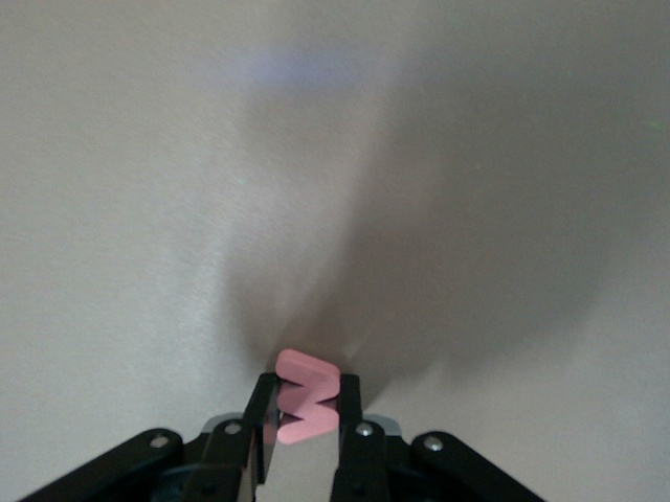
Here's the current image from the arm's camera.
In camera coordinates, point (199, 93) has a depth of 13.9cm.
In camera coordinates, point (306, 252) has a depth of 14.9cm.
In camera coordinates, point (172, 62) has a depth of 13.7cm.
